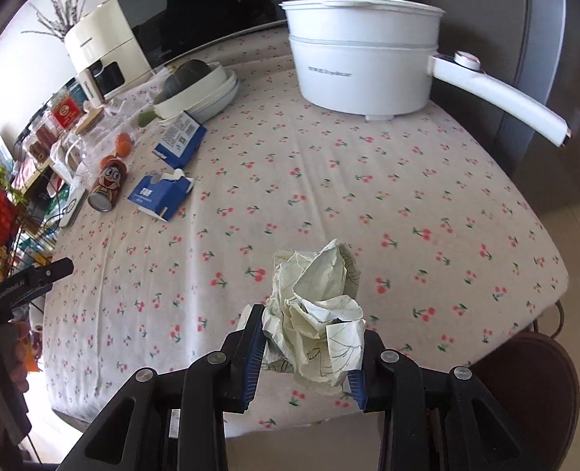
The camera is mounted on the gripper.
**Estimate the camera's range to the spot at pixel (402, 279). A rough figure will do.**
18 cm

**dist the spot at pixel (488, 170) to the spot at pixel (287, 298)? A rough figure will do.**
30 cm

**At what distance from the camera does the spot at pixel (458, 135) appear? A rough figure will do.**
27 cm

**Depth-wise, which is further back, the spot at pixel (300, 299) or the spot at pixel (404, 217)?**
The spot at pixel (404, 217)

